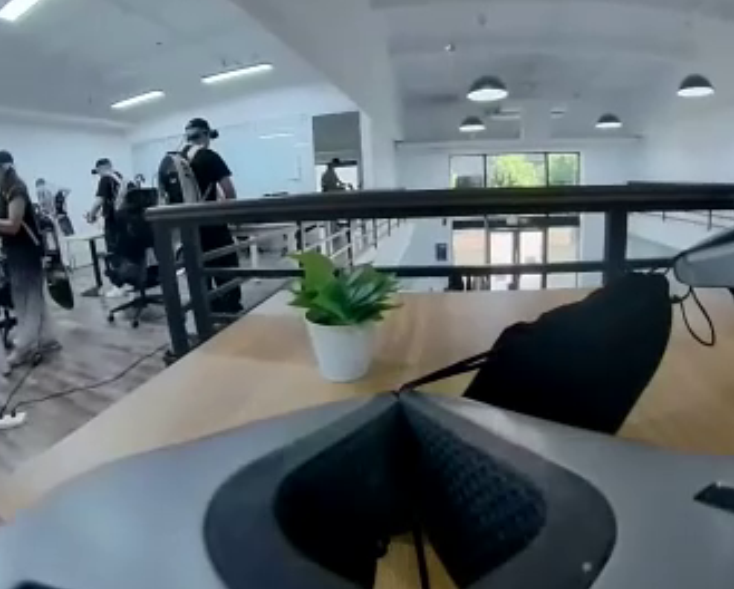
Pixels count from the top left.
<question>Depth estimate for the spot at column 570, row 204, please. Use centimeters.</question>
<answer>82.2</answer>
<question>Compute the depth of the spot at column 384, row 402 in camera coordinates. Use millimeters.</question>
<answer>107</answer>
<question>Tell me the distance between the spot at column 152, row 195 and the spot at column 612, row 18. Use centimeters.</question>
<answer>627.9</answer>
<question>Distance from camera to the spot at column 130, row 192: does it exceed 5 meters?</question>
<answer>No.</answer>
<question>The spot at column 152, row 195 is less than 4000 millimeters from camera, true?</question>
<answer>Yes.</answer>
